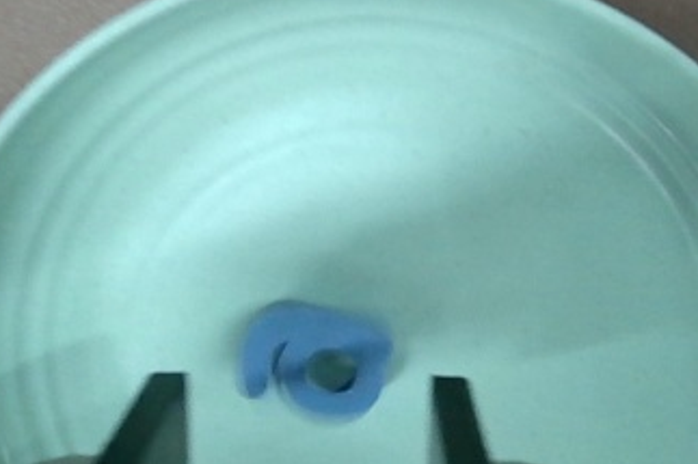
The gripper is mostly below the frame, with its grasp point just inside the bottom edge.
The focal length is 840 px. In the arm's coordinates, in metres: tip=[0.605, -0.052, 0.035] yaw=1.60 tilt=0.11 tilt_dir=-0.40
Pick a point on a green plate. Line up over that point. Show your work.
Green plate: pixel (435, 145)
Where the gripper would land: (319, 373)
Error right in the picture ≈ 0.027 m
Error up in the picture ≈ 0.053 m
Picture right, in the arm's axes = (cos(yaw), sin(yaw)) = (cos(1.60), sin(1.60)) = (-0.029, 1.000)
Picture up, in the arm's axes = (-sin(yaw), cos(yaw)) = (-1.000, -0.029)
Move = error right * picture right + error up * picture up = 0.027 * (-0.029, 1.000) + 0.053 * (-1.000, -0.029) = (-0.054, 0.025) m
Target = tip + move = (0.605, -0.052) + (-0.054, 0.025) = (0.551, -0.027) m
Length of the move = sqrt((-0.054)^2 + 0.025^2) = 0.060 m
Lined up before the move (within 0.02 m)? 0.060 >= 0.02, so no
